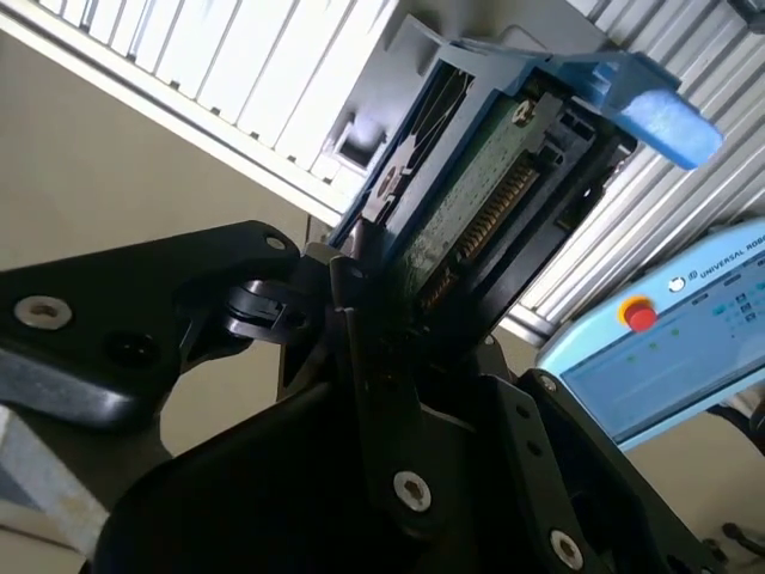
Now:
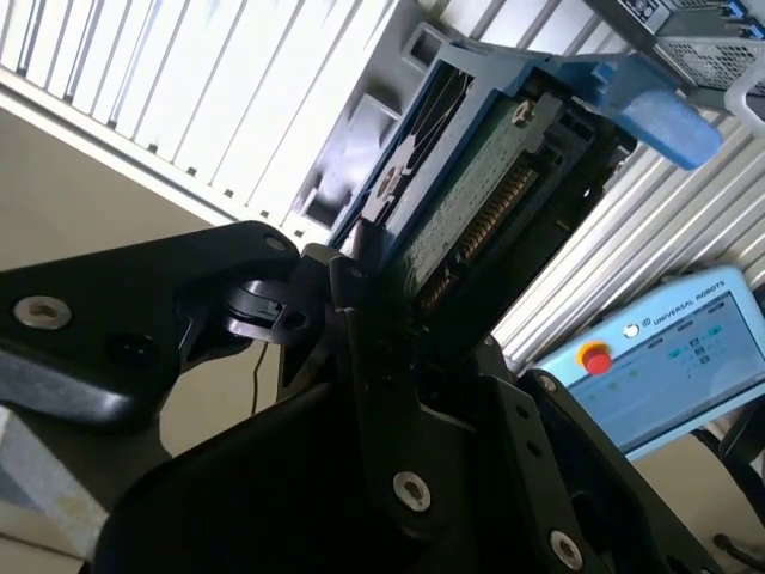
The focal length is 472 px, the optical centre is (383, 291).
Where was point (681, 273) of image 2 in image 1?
[731, 222]
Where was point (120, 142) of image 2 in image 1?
[139, 77]
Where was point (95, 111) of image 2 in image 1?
[113, 42]
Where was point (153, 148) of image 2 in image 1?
[175, 85]
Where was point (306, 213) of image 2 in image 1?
[339, 152]
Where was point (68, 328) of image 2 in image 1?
on the gripper
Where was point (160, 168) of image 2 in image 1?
[182, 107]
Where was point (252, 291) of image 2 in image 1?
moved
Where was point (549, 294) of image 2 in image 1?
[588, 248]
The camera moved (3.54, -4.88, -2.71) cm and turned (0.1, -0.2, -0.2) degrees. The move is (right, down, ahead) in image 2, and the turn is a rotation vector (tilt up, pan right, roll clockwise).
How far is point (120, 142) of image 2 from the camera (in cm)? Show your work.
Same point in image 1: (139, 77)
Lens distortion: small
Corrected for the turn = (139, 77) rotated by (-0.1, 0.2, 0.2) degrees = (142, 78)
Parallax in y = 78 - 142 = -64 px
Pixels from centre = 78 - 291 = -213 px
Depth = (focal length × move down - pixels from centre × move ahead) / parallax = (472 × (-4.88) - (-213) × (-2.71)) / (-64) = (-2303.36 - 577.23) / (-64) = -2880.59 / (-64) = 45.0 cm
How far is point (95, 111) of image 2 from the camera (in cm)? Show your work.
Same point in image 1: (113, 42)
Lens distortion: small
Corrected for the turn = (113, 42) rotated by (-0.1, 0.2, 0.2) degrees = (116, 43)
Parallax in y = 43 - 111 = -68 px
Pixels from centre = 43 - 291 = -248 px
Depth = (focal length × move down - pixels from centre × move ahead) / parallax = (472 × (-4.88) - (-248) × (-2.71)) / (-68) = (-2303.36 - 672.08) / (-68) = -2975.44 / (-68) = 43.8 cm
